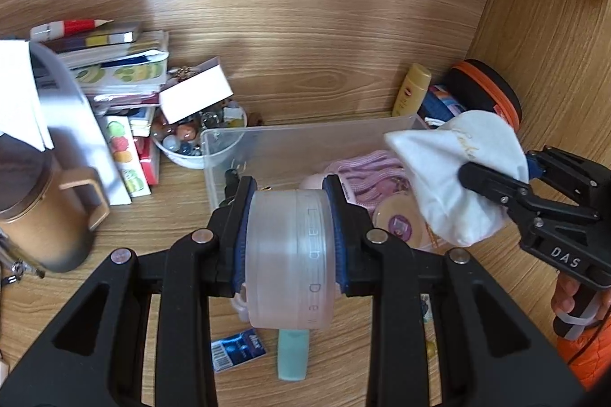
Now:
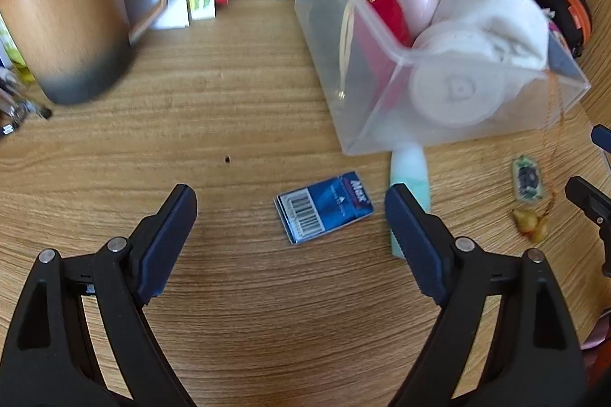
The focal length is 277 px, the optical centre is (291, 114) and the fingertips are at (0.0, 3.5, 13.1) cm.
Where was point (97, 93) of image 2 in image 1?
[75, 266]
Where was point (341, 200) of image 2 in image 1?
[242, 347]
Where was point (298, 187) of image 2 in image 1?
[215, 338]
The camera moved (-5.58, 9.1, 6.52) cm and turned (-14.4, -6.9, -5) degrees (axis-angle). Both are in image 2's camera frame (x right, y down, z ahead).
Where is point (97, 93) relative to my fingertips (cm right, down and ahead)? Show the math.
In image 1: (75, 266)
Lens distortion: too large to triangulate
Estimated depth ~ 15.5 cm
Right of the camera ~ -13.3 cm
Down from the camera ~ -1.4 cm
From the fingertips = (right, down, depth) - fingertips = (-13.3, -1.4, 15.5) - (0.0, 3.5, 13.1) = (-13.3, -4.9, 2.4) cm
Between the fingers? no
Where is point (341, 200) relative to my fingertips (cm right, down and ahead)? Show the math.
In image 1: (242, 347)
Lens distortion: too large to triangulate
Estimated depth ~ 13.6 cm
Right of the camera ~ 2.6 cm
Down from the camera ~ 4.4 cm
From the fingertips = (right, down, depth) - fingertips = (2.6, 4.4, 13.6) - (0.0, 3.5, 13.1) = (2.6, 0.9, 0.5) cm
Between the fingers? maybe
